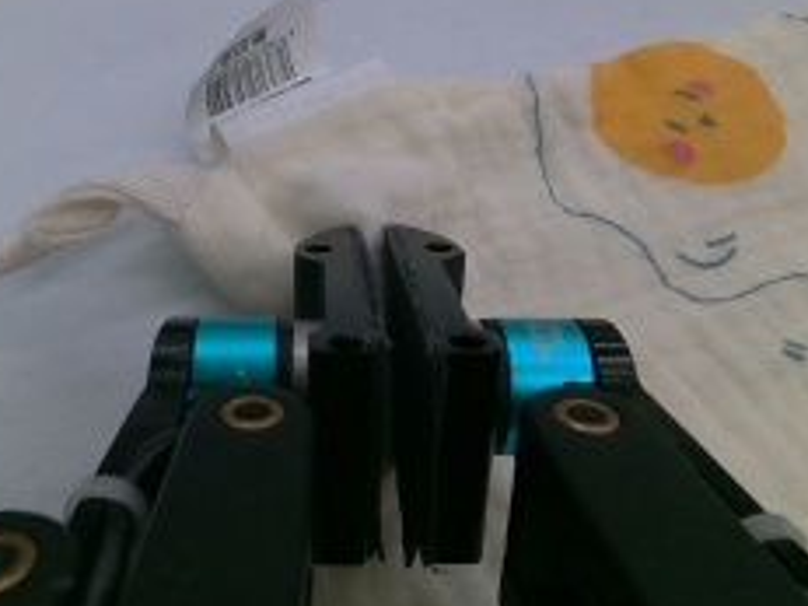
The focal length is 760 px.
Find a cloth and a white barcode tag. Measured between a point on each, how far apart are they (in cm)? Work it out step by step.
Cloth: at (746, 190), depth ≈ 13.5 cm
White barcode tag: at (267, 61), depth ≈ 12.2 cm
Difference in the image plane ≈ 8.8 cm
Depth difference = 13.5 - 12.2 = 1.3 cm
Straight-line distance = √(difference in the image plane² + depth difference²) = √(8.8² + 1.3²) = 8.9 cm
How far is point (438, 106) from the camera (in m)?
0.126
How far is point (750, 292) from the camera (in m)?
0.124
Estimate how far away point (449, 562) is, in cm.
7.9
